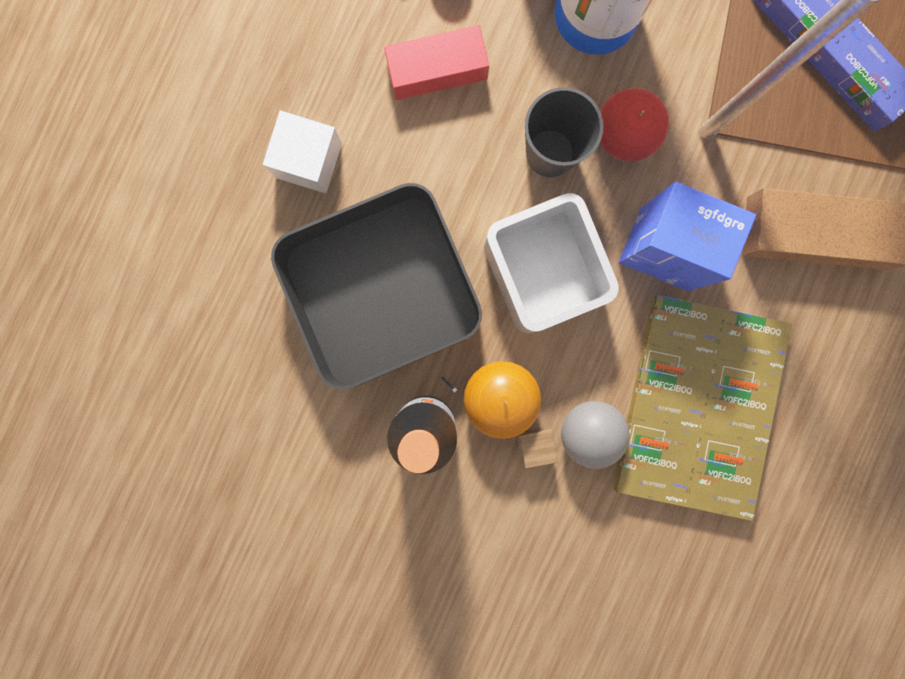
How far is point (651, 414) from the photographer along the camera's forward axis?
0.78m

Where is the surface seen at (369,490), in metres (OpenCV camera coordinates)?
(-0.086, 0.156, 0.794)

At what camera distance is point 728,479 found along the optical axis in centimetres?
77.7

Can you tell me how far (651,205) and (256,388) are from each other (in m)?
0.44

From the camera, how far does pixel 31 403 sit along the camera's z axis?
31.23 inches

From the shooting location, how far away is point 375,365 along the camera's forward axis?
79.4 centimetres

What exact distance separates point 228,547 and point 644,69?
2.161 feet

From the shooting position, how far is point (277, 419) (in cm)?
79.5

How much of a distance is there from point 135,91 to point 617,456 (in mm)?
617

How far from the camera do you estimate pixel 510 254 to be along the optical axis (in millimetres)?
797

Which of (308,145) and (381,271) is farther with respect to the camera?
(381,271)

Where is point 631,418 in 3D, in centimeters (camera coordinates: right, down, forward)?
(18.2, 8.0, 78.2)

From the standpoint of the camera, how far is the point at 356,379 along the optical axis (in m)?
0.79

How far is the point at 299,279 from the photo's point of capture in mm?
795

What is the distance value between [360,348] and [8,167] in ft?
1.35
